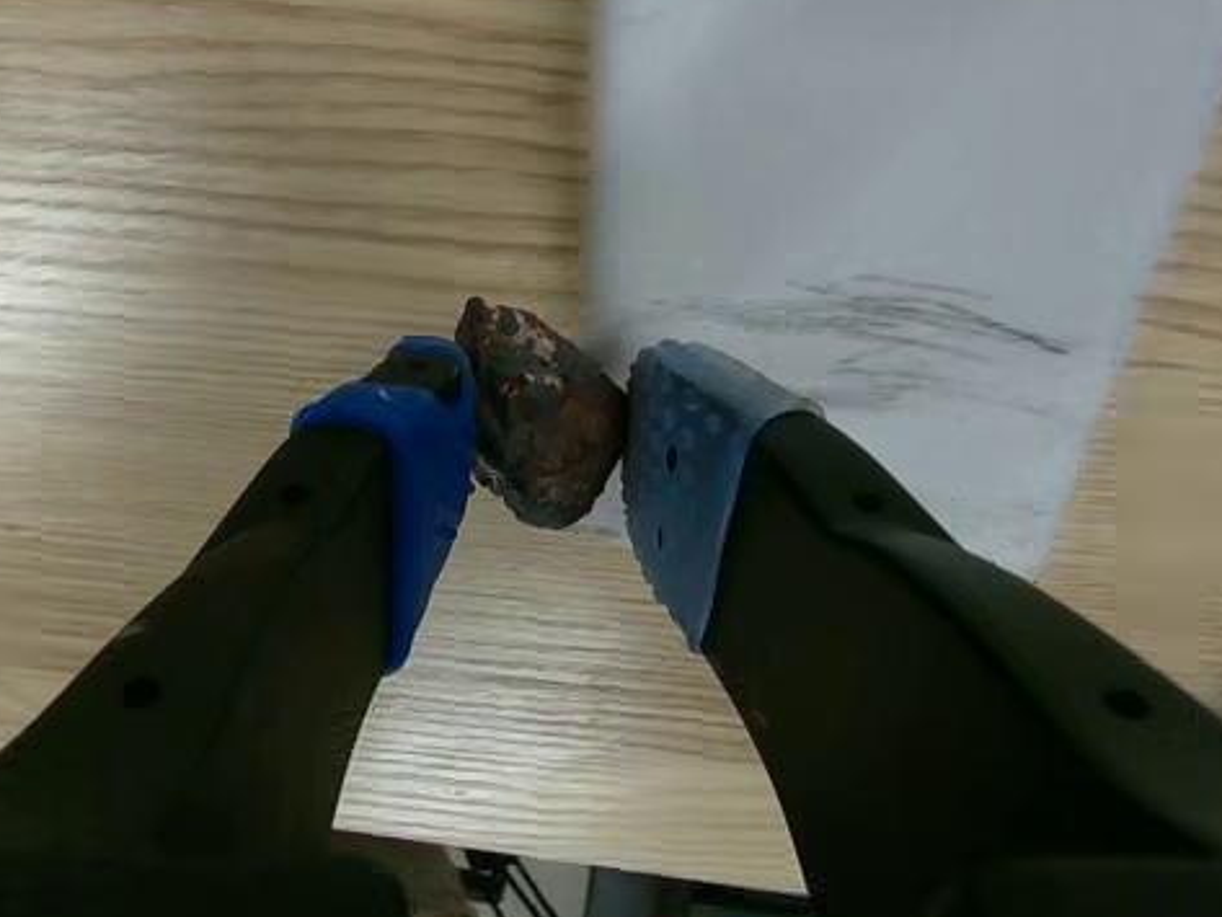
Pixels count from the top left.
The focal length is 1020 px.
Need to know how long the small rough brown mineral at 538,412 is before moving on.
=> About 29 millimetres.
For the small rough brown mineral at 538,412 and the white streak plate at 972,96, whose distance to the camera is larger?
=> The small rough brown mineral.
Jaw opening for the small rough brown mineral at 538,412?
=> About 20 millimetres.
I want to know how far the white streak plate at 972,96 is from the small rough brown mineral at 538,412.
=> About 60 millimetres.
